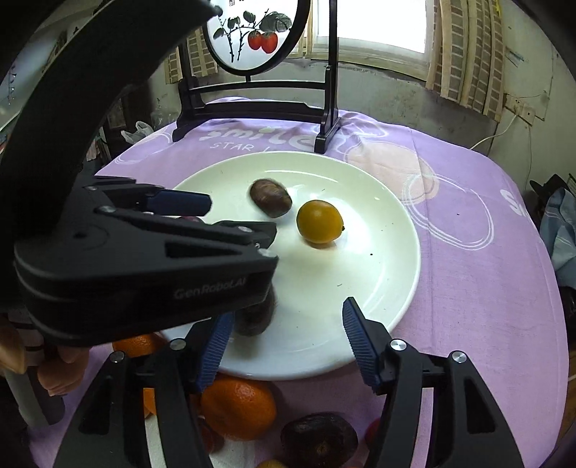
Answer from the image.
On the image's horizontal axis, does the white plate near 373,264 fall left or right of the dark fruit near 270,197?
Right.
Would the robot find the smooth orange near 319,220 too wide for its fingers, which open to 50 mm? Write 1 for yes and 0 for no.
0
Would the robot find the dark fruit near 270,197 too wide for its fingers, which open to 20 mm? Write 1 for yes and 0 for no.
1
